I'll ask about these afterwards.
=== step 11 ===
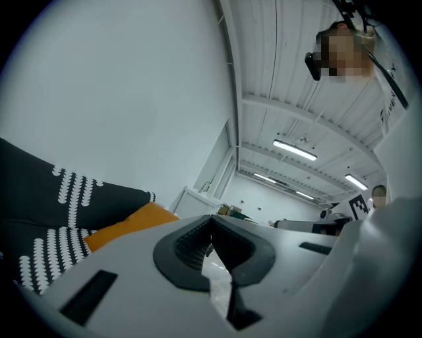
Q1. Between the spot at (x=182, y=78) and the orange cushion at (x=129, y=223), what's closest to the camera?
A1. the orange cushion at (x=129, y=223)

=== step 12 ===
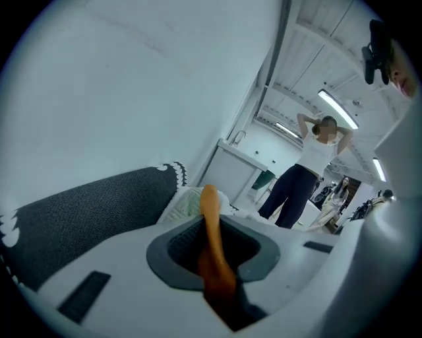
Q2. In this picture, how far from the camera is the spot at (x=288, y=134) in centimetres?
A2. around 417.6cm

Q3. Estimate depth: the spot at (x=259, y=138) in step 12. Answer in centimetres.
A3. around 487.5cm

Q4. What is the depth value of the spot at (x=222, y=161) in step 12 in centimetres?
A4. around 93.5cm

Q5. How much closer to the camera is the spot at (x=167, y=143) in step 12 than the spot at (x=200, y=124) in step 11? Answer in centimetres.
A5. 87.9cm

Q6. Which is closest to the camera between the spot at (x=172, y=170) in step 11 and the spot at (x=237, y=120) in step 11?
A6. the spot at (x=172, y=170) in step 11

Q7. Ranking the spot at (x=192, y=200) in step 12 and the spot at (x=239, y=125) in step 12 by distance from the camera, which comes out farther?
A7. the spot at (x=239, y=125) in step 12

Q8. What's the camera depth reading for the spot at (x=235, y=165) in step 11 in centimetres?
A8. around 467.9cm

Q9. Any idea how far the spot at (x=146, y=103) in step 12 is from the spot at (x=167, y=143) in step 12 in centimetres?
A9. around 15.6cm

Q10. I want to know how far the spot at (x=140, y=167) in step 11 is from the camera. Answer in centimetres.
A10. around 68.8cm

